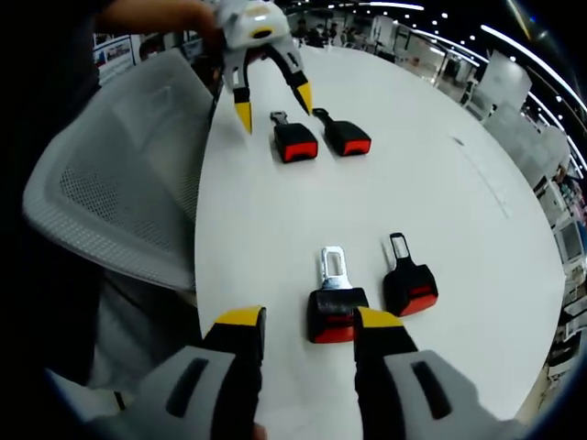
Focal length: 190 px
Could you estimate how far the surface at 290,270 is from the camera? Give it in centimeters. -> Estimated at 17.5 cm.
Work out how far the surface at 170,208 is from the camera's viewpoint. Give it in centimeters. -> Approximately 19.7 cm.
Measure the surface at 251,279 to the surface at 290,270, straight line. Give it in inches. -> Best guess: 1.4 in.
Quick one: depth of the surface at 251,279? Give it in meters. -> I'd say 0.169 m.
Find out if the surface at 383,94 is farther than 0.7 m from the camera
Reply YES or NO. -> NO
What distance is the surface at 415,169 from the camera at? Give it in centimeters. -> Close to 26.5 cm.
